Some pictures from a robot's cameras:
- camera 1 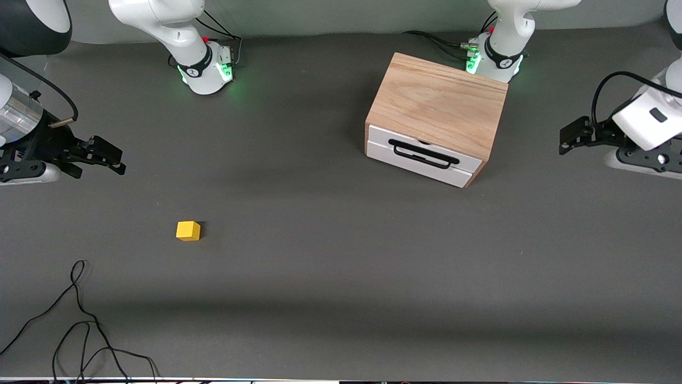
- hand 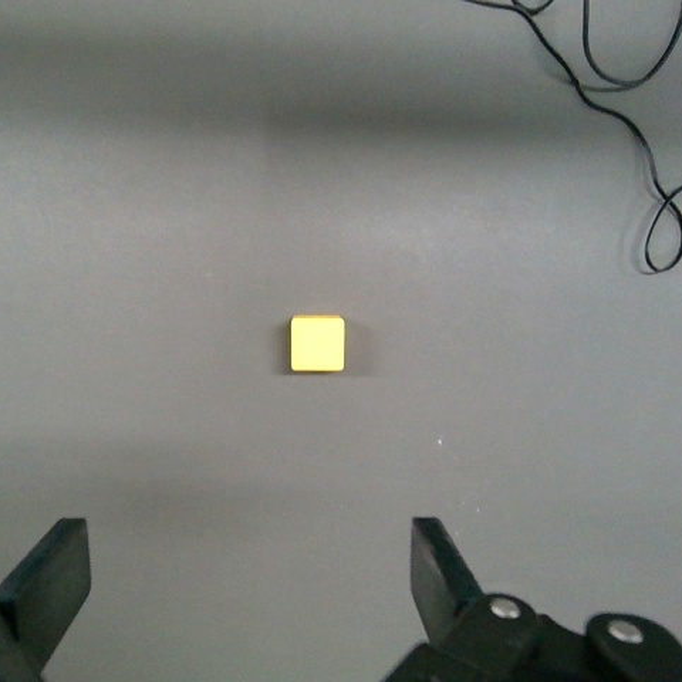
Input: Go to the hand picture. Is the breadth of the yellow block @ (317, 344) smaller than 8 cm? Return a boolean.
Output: true
